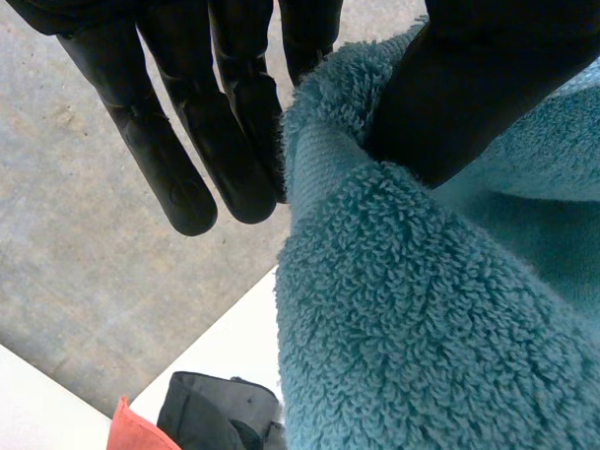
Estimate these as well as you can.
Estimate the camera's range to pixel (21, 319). Roughly 0.606 m.
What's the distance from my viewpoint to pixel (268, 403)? Roughly 0.382 m.
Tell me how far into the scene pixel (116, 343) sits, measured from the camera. Roughly 0.661 m.
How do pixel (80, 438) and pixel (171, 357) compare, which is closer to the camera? Pixel (80, 438).
